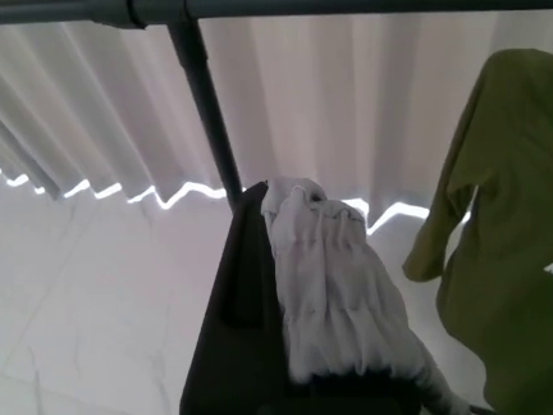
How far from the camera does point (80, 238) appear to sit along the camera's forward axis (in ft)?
5.22

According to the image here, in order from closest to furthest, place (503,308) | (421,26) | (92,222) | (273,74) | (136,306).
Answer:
(503,308) → (421,26) → (273,74) → (136,306) → (92,222)

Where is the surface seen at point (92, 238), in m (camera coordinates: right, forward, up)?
(-0.727, 1.585, -0.126)

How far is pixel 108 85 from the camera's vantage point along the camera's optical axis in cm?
120.2

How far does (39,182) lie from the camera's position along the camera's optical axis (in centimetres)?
170.8

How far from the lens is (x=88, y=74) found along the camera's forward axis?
3.929 ft

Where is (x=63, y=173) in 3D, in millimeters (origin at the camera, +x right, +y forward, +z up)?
(-908, 1696, 144)

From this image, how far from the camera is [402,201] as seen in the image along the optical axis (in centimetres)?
144.8

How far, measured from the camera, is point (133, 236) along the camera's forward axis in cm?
156.7

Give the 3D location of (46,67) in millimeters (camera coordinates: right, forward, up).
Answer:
(-685, 1179, 419)

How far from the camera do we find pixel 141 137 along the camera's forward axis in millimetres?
1381

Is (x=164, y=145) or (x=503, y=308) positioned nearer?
(x=503, y=308)

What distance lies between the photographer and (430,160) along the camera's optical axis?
1.28 metres

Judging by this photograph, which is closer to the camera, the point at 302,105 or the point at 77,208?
the point at 302,105

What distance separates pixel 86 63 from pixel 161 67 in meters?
0.22

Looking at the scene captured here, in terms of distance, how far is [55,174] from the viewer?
1698 millimetres

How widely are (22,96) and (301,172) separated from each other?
39.13 inches

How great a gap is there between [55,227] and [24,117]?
1.516 feet

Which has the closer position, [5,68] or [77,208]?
[5,68]

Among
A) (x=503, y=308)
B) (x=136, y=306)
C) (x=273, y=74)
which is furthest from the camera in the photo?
(x=136, y=306)

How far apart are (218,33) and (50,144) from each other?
0.92m

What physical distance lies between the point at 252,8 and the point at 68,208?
1.69m

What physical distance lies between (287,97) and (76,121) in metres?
0.72
